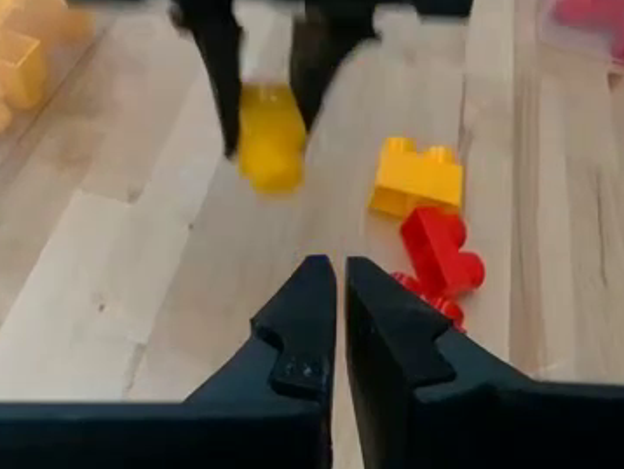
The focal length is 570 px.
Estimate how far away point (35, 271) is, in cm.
38.9
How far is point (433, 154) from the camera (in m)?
0.439
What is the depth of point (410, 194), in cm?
41.7
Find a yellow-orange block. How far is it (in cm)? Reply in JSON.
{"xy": [420, 178], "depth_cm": 42.2}
